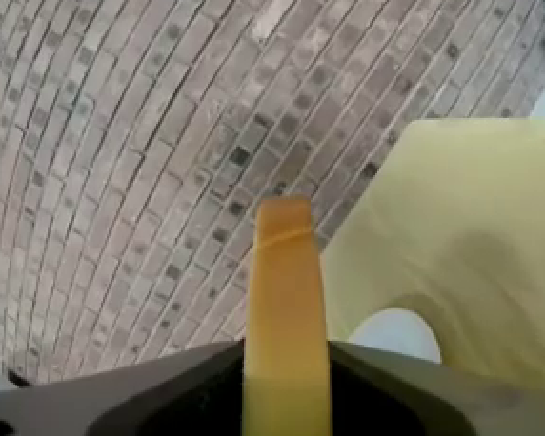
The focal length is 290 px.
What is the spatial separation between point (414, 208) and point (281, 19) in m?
0.539

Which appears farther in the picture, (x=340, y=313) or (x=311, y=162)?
(x=311, y=162)

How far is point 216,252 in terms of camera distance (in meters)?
0.799

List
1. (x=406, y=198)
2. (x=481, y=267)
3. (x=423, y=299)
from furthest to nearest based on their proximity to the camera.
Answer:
(x=406, y=198) > (x=423, y=299) > (x=481, y=267)

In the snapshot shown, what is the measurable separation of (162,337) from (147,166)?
576 millimetres

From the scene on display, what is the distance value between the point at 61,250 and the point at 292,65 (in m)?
0.866

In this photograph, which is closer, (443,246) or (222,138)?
(443,246)

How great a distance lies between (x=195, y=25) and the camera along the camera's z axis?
1.960 feet

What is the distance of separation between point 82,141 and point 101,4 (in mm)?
363

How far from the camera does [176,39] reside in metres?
0.607

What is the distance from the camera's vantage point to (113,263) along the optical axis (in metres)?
0.813

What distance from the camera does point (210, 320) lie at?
2.898ft

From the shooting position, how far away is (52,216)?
75.8cm

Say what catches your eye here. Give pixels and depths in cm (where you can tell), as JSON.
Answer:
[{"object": "bread", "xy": [288, 280]}, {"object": "plate", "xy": [408, 334], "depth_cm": 26.1}]

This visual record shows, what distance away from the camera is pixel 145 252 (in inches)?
31.46

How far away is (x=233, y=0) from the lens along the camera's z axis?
0.579 meters

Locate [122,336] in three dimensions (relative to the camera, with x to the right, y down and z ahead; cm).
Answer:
(-52.2, 41.4, 91.2)

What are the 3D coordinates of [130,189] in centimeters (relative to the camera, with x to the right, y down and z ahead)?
(-38.4, -7.5, 73.4)
